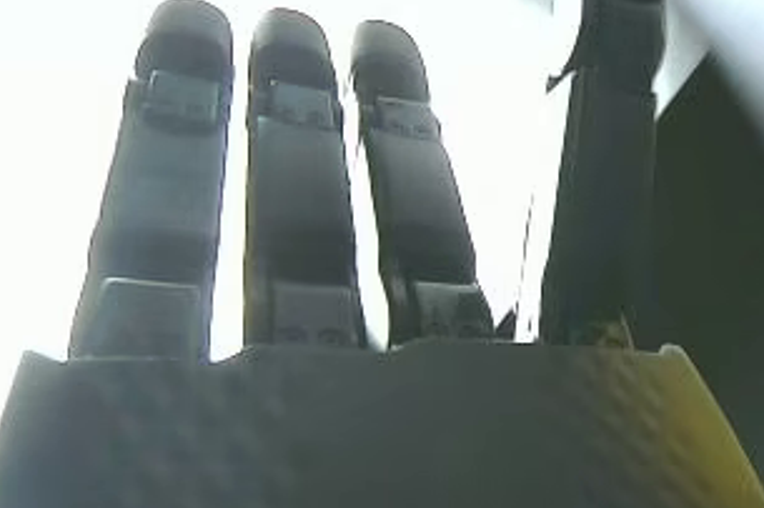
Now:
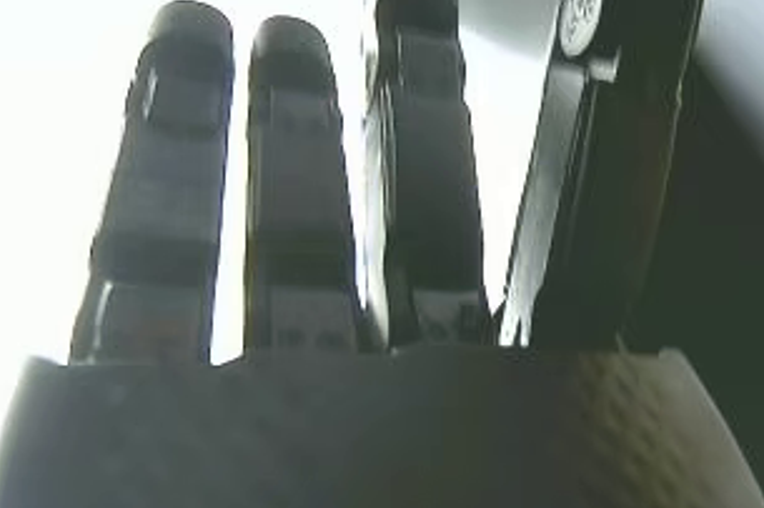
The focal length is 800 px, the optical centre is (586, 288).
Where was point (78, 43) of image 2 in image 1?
out of view
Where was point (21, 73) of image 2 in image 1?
[255, 5]
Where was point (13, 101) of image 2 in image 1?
[247, 24]
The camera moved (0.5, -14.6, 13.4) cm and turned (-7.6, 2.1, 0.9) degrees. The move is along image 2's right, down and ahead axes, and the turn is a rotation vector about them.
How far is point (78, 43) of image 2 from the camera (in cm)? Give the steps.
Match in image 1: out of view, so can't triangulate
Depth by eye ≈ 31.8 cm
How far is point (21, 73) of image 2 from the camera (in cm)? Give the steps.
Match in image 1: (255, 5)
Lens distortion: too large to triangulate
Depth by eye ≈ 31.2 cm
